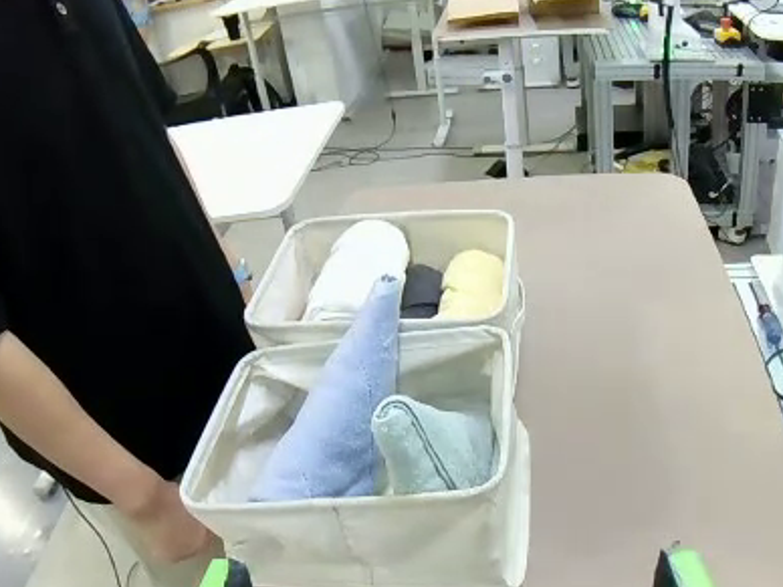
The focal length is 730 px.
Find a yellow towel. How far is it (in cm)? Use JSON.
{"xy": [475, 275], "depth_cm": 84.5}
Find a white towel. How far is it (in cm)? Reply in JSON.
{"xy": [372, 251], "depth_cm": 83.2}
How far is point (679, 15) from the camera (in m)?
2.248
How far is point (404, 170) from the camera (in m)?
3.418
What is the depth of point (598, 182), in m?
1.189
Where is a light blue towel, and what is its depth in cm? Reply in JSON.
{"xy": [434, 448], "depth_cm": 54.9}
